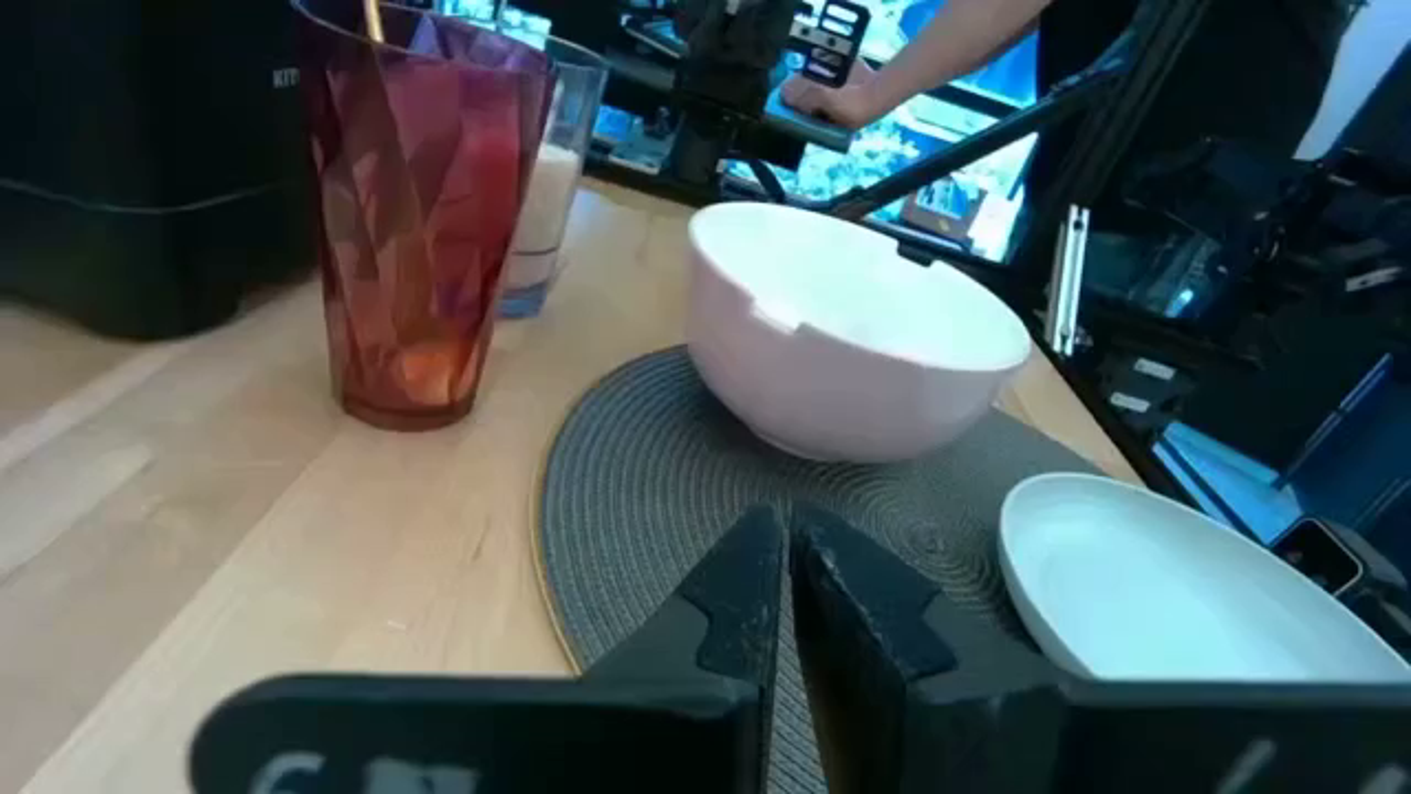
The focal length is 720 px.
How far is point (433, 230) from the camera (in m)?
0.272
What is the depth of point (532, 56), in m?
0.285
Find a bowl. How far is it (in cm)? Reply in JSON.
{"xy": [860, 351], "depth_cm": 29.5}
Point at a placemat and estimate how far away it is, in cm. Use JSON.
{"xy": [658, 466], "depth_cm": 34.6}
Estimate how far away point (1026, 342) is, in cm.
36.4
